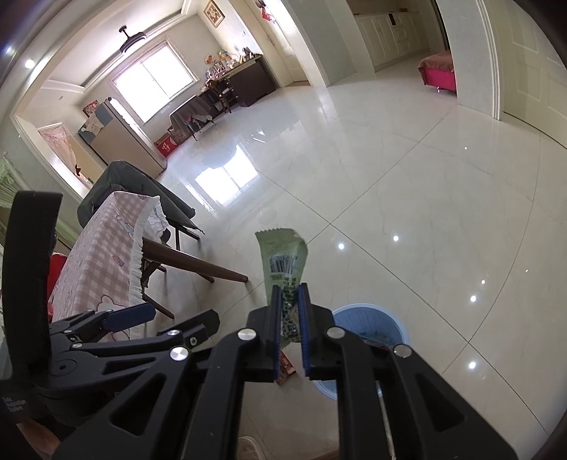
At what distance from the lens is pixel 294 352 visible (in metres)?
0.726

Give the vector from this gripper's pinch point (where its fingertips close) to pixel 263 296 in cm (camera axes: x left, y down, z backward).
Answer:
(9.8, 22.6, -80.9)

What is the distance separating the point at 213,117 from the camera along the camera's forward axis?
11.615 feet

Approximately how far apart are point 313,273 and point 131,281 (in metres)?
0.700

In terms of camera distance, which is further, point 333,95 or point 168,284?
point 333,95

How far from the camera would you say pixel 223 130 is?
2921 mm

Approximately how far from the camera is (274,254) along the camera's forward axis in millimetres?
134

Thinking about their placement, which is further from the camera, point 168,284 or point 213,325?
point 168,284

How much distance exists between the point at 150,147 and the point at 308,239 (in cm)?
347.5

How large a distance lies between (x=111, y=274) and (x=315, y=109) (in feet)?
7.256

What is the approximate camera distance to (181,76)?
331.1cm

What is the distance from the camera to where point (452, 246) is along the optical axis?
0.665 m

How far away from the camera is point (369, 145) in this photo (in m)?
1.230

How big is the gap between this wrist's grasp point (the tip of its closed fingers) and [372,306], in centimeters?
41.3

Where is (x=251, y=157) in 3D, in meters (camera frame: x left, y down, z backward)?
(0.300, -0.696, -1.818)

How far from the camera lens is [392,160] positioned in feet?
3.510

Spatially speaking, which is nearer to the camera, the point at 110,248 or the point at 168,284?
the point at 110,248

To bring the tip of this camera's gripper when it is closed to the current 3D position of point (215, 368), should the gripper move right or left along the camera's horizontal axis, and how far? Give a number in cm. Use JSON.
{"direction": "left", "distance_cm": 2.3}

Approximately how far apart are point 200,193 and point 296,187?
1036 mm

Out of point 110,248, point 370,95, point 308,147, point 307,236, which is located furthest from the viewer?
point 370,95

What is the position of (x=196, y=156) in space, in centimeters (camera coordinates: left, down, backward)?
(124.2, -112.5, -270.8)

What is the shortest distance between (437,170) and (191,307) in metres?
1.507

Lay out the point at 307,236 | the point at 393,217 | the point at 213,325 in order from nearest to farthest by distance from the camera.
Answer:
the point at 213,325, the point at 393,217, the point at 307,236

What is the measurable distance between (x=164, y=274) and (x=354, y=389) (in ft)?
5.330

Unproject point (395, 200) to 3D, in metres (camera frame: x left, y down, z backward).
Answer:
(-0.512, -0.172, -0.914)

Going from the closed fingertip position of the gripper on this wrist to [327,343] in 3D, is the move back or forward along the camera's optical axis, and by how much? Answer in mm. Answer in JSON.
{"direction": "back", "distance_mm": 55}

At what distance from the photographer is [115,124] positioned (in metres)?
2.334
